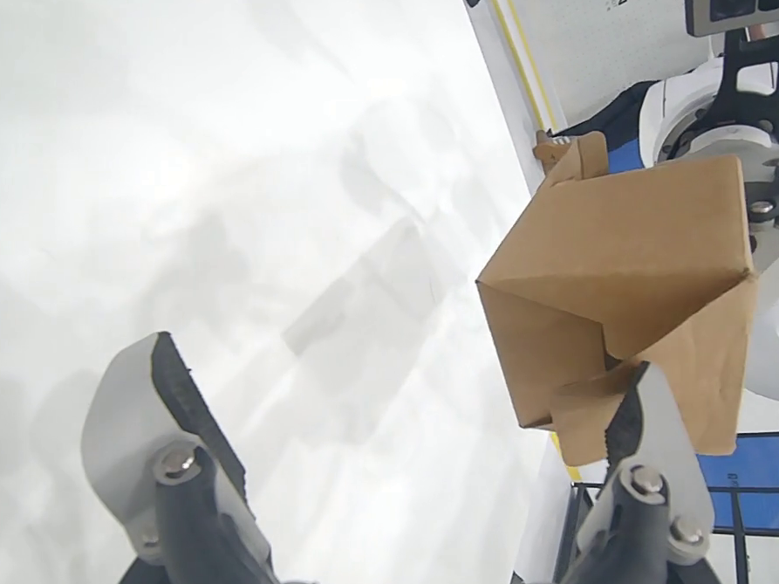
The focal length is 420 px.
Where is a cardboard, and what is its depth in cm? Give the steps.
Pixel: (611, 272)
Edges: (484, 307), (756, 286)
Span in the image = √((756 − 484)² + (307 − 286)²) = 273 px
Actual span ≈ 8.1 cm
Distance = focal length × actual span ÷ span in the image = 420 × 8.1 ÷ 273 = 12.5 cm
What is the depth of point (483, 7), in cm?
230.3
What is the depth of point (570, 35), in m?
2.453
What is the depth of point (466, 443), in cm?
39.7
